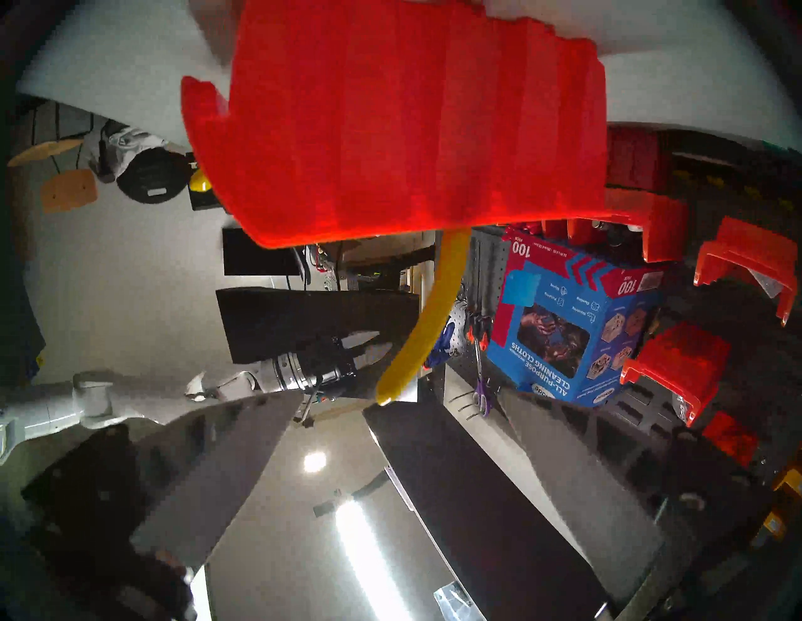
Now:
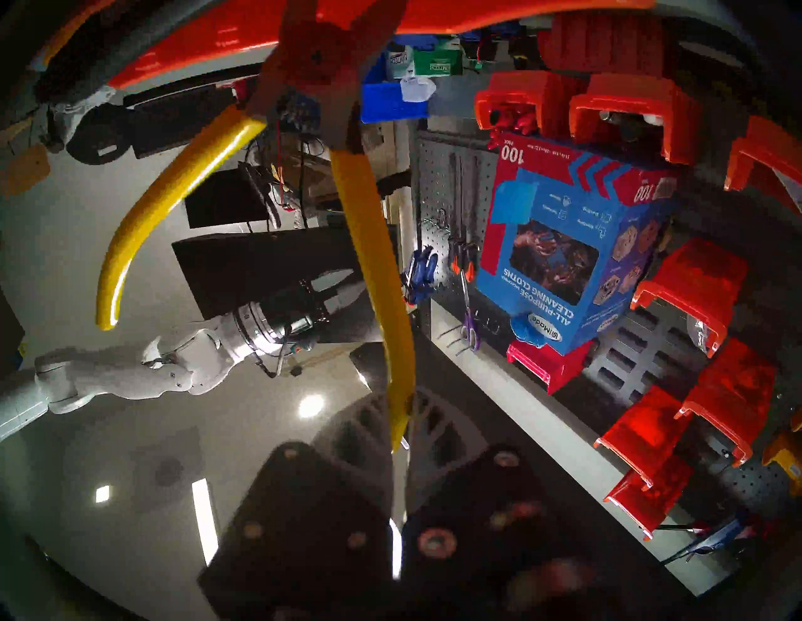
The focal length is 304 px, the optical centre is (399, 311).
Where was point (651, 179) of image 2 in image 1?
[634, 275]
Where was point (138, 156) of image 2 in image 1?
[195, 207]
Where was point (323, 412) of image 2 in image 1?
[326, 470]
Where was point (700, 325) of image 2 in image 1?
[680, 398]
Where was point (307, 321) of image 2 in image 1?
[336, 374]
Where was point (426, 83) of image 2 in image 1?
hidden
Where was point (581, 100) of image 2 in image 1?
[576, 211]
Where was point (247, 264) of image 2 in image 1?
[282, 317]
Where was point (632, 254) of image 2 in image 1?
[621, 337]
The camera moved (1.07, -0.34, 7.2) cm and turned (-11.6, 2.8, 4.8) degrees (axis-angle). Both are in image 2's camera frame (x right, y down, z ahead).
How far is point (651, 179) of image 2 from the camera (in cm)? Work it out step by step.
Match in image 1: (634, 275)
Lens distortion: too large to triangulate
Depth by eye ≈ 25.1 cm
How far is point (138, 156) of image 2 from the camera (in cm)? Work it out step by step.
Match in image 1: (195, 207)
Lens distortion: too large to triangulate
Depth by eye ≈ 72.8 cm
